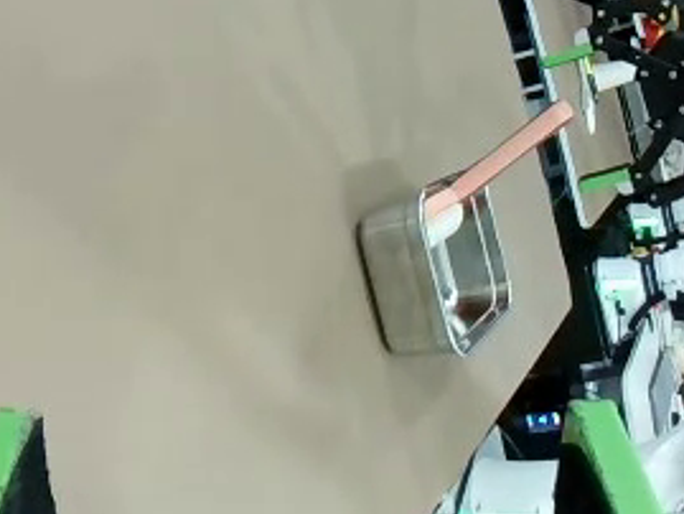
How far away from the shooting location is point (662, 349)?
2.623 meters

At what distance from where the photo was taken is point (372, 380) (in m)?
0.642

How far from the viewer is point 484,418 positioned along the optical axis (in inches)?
32.91

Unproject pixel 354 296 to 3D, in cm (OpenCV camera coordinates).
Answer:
(0.9, 2.8, 64.2)

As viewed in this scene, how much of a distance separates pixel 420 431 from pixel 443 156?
0.288 m

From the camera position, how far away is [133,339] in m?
0.423

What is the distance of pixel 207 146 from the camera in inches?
20.15

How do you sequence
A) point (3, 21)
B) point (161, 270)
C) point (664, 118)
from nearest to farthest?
point (3, 21) → point (161, 270) → point (664, 118)

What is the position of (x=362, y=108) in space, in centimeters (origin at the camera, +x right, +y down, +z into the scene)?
(1.6, -11.6, 71.9)

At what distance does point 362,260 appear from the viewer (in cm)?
66.6

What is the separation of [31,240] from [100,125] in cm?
8.0

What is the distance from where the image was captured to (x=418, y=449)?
69.4 centimetres

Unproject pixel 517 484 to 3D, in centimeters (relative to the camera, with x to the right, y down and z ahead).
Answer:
(22.5, 29.3, 115.1)

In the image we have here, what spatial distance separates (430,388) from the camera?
0.739 meters

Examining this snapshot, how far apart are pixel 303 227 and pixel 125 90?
177 mm

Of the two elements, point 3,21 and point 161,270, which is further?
point 161,270

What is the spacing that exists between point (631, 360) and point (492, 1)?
4.323 feet

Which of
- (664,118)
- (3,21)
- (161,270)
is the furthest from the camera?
(664,118)

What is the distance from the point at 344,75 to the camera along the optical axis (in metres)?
0.703

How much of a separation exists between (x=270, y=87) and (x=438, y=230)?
0.176 m

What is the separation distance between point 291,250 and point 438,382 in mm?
239

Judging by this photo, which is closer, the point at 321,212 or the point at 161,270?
the point at 161,270
